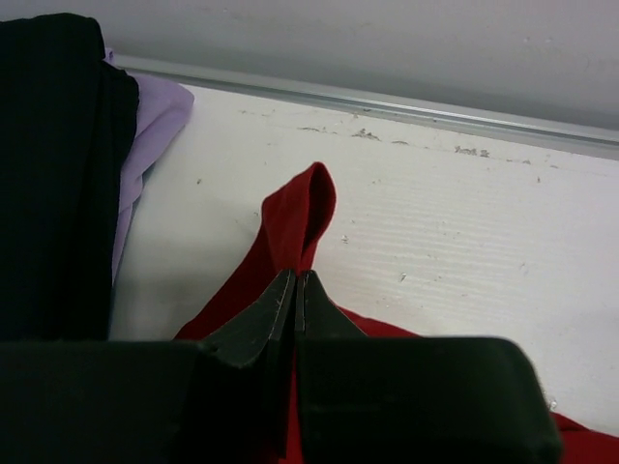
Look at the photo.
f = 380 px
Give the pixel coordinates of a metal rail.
(387, 101)
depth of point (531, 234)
26 centimeters
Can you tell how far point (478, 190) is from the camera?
26 centimeters
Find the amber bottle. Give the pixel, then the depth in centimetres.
I can't spot any amber bottle.
